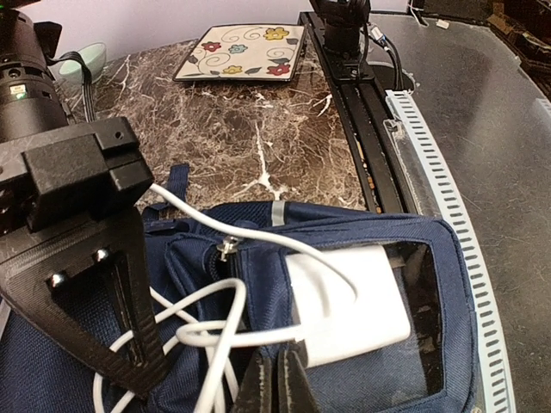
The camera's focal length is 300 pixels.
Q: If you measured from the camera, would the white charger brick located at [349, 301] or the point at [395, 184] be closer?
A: white charger brick located at [349, 301]
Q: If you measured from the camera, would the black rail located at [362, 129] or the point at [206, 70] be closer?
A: black rail located at [362, 129]
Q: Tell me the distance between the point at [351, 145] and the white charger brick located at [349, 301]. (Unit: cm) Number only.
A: 29
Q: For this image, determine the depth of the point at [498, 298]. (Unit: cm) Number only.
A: 24
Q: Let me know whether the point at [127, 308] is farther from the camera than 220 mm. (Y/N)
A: N
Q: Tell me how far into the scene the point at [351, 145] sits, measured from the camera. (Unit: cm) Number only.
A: 36
